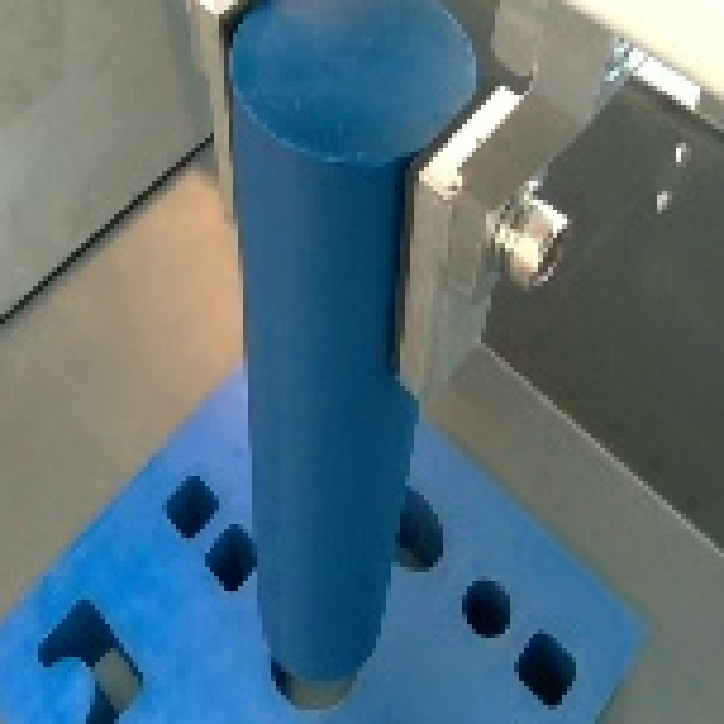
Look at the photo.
(1) What's the depth of the cylinder at (x=331, y=335) in this frame?
Solution: The cylinder at (x=331, y=335) sits about 0.133 m away.
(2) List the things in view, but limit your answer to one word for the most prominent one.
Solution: Cylinder
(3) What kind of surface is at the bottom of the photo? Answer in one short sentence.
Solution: It is a flat blue board with cut-out holes, on a greyish-brown surface.
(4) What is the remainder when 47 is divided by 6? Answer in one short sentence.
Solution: The remainder is 5.
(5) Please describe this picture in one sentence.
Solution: A metal gripper holds a tall blue cylinder upright over a blue board with holes of different shapes.
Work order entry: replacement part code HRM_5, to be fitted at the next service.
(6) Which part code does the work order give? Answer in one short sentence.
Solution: The part code is HRM_5.
